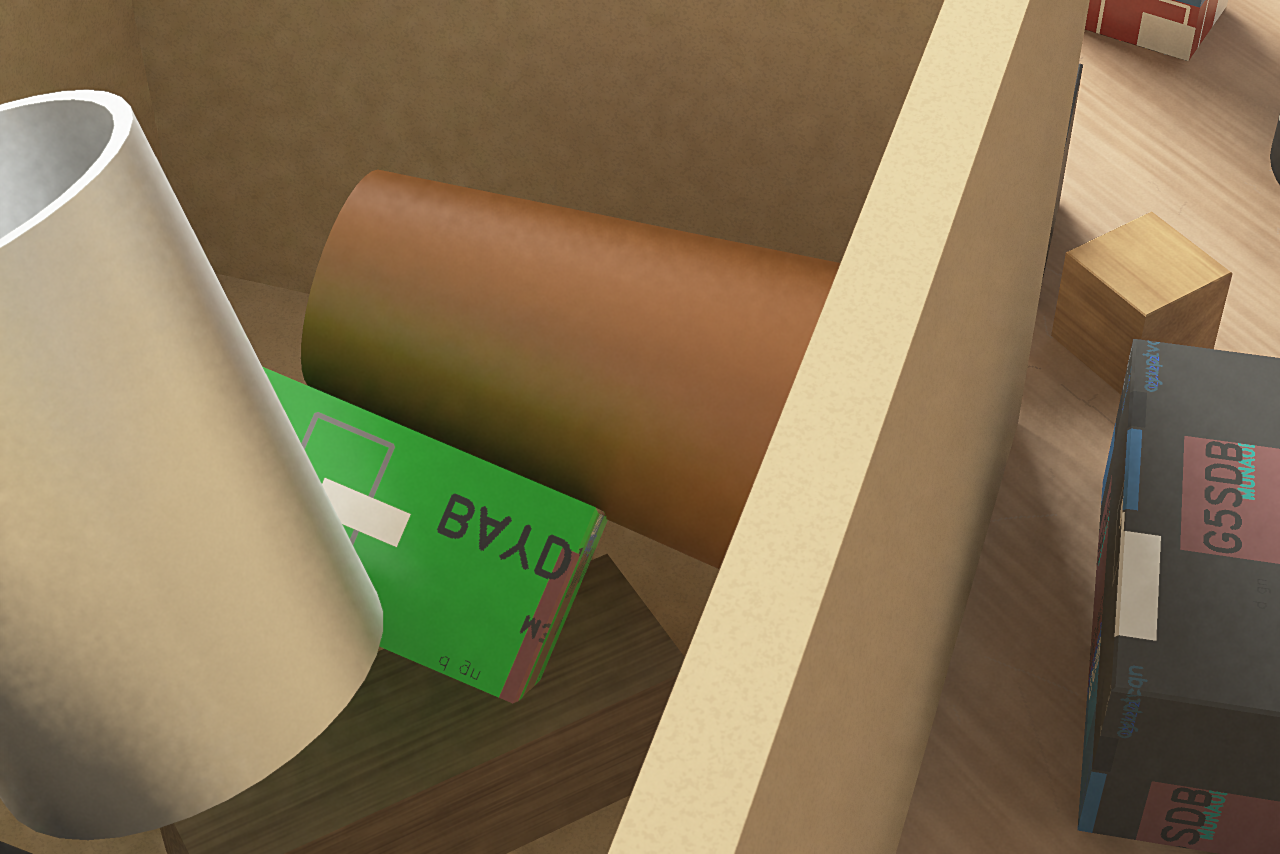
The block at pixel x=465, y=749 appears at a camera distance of 18.5 inches.
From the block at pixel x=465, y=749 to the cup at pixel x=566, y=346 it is 3.6 inches.
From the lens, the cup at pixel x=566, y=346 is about 17.6 inches away.
